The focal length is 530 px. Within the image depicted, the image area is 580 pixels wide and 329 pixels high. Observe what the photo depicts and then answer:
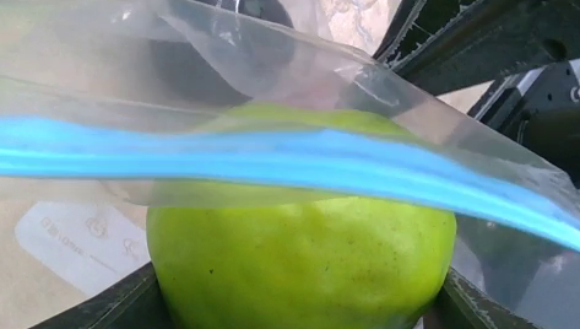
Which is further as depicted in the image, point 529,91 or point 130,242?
point 529,91

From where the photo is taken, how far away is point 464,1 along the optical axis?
14.1cm

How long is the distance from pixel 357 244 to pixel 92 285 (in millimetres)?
173

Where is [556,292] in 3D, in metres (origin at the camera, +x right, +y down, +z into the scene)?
(0.222, 0.107, 0.421)

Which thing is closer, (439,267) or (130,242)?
(439,267)

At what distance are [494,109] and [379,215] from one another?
0.32 m

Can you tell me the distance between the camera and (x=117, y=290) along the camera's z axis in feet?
0.38

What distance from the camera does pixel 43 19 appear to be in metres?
0.23

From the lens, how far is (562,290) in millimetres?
426

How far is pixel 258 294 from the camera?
0.343ft

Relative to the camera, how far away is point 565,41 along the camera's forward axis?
130 mm

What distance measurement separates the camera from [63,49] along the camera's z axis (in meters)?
0.23

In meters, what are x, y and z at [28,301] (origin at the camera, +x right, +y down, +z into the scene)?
(-0.108, 0.057, 0.226)

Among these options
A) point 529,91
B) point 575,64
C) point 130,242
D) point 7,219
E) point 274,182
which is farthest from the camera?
point 575,64

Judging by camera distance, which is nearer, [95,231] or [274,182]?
[274,182]

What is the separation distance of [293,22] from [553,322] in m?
0.32

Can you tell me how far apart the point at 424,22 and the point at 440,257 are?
2.87 inches

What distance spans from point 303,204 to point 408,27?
0.08m

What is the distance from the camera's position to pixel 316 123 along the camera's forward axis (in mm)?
112

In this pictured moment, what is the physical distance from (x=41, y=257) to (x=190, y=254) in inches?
5.86

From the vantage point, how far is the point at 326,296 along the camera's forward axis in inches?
4.07

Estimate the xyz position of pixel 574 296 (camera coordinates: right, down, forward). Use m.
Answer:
(0.247, 0.114, 0.436)

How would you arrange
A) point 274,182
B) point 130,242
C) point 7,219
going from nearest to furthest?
point 274,182
point 7,219
point 130,242
